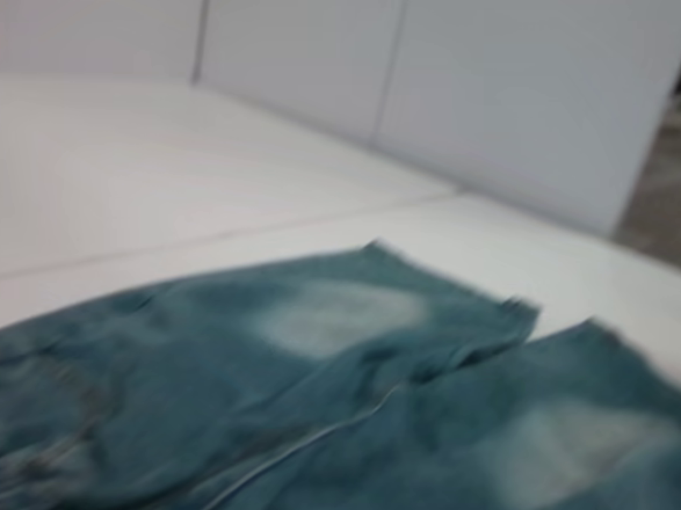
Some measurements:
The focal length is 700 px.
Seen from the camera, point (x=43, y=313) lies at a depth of 45 cm.
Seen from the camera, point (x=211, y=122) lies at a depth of 108 cm.
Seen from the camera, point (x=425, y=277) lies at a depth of 67 cm.
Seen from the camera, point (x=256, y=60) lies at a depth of 126 cm.
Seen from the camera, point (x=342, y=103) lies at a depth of 118 cm.
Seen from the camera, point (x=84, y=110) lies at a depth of 96 cm.
